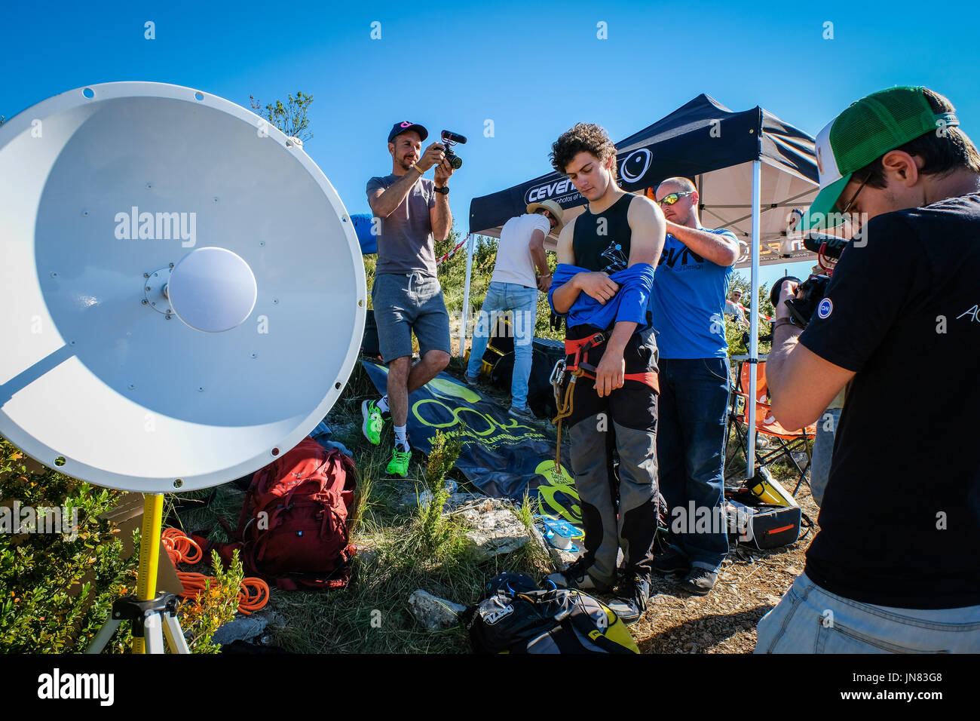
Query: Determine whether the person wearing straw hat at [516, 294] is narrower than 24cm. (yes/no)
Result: No.
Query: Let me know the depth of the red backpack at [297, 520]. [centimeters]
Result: 230.1cm.
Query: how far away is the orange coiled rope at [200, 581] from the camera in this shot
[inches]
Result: 81.7in.
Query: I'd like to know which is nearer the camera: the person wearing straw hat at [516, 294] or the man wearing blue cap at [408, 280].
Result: The man wearing blue cap.
